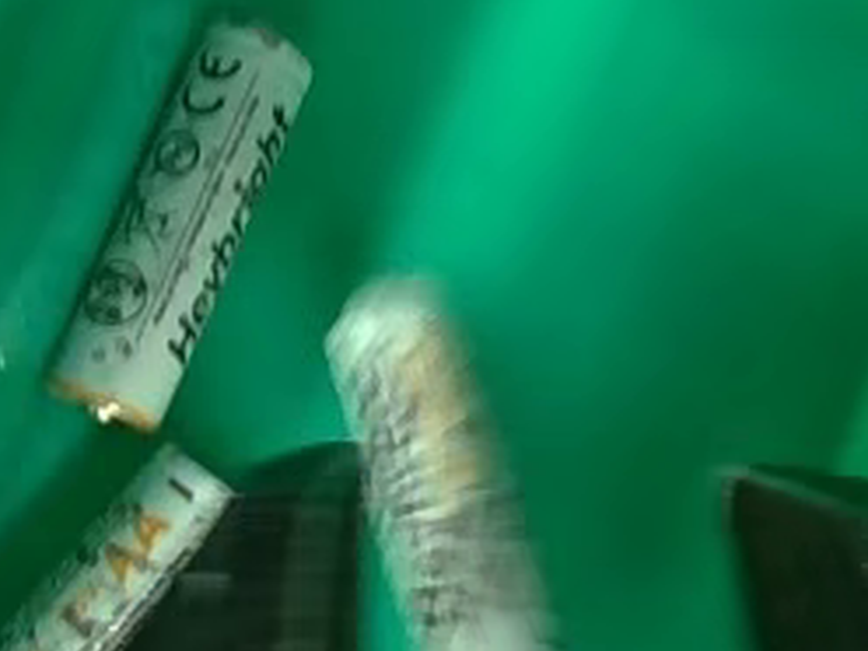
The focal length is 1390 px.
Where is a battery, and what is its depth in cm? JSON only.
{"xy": [208, 162], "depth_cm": 15.3}
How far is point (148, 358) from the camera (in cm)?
14.9
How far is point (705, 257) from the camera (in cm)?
17.9
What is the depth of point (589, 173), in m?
0.18
